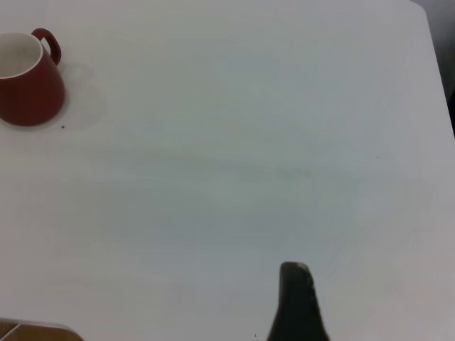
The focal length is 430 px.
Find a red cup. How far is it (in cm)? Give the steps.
Location: (32, 88)
Edges: (32, 33), (32, 124)
Size in pixels = 124 - 33 = 91 px
True size: about 11.1 cm
Depth = focal length * true size / size in pixels = 430 * 11.1 / 91 = 52.5 cm
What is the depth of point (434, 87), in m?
0.618
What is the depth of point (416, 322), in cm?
45.5
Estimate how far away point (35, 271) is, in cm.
47.0
